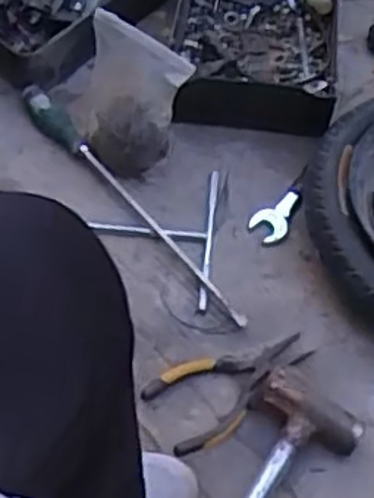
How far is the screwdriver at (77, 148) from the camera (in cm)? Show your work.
Edges: (22, 96), (245, 319)
True size across the view ~ 35.8 cm
Apparent size = sqrt((245 - 22)**2 + (319 - 96)**2) = 315 px
Focal length ~ 830 px
Distance = focal length * true size / apparent size = 830 * 35.8 / 315 = 94.3 cm
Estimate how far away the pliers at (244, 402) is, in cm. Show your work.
Edges: (140, 398), (299, 338)
True size across the view ~ 16.6 cm
Apparent size = sqrt((299 - 140)**2 + (398 - 338)**2) = 170 px
Distance = focal length * true size / apparent size = 830 * 16.6 / 170 = 81.0 cm
